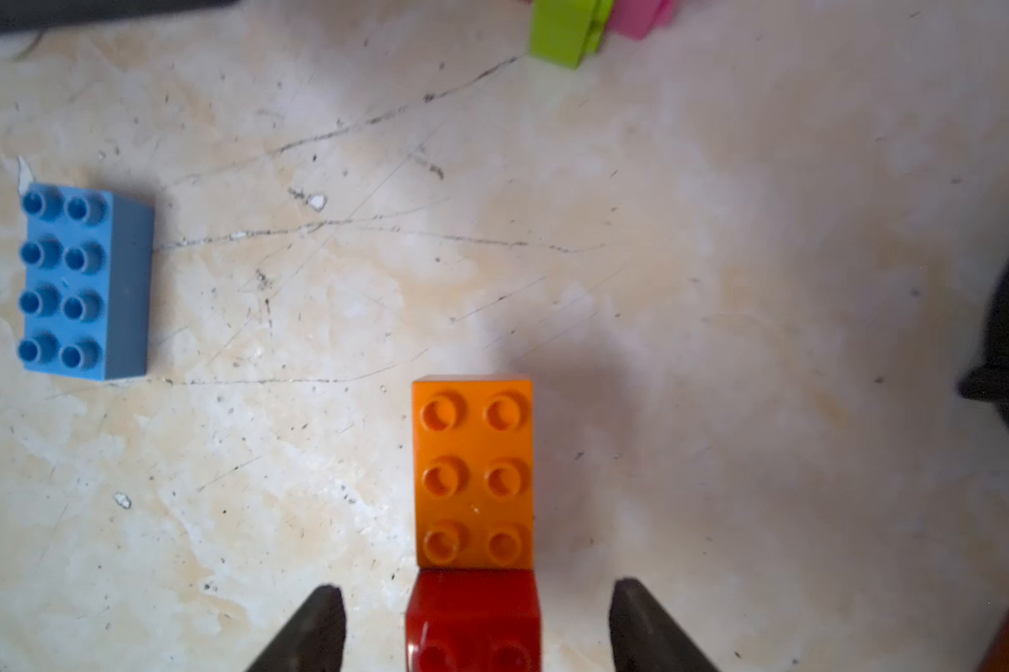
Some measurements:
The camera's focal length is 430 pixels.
Query: If I want to set a napkin beside the blue block located at (x=86, y=251) on the side facing the red block located at (x=474, y=610), which side of the blue block located at (x=86, y=251) is that in the image, left or right?
Result: right
Query: If the blue block located at (x=86, y=251) and the orange block located at (x=469, y=413) exchange spots in this image, where does the orange block located at (x=469, y=413) sit relative to the blue block located at (x=86, y=251), right or left?
Result: left
Query: Stretching a string straight from the camera to each, which of the blue block located at (x=86, y=251) or the red block located at (x=474, y=610) needs more string?
Result: the blue block
Query: If a grayscale depth render shows close things white and distant things black, which would be whiter, the blue block located at (x=86, y=251) or the red block located at (x=474, y=610)?
Result: the red block
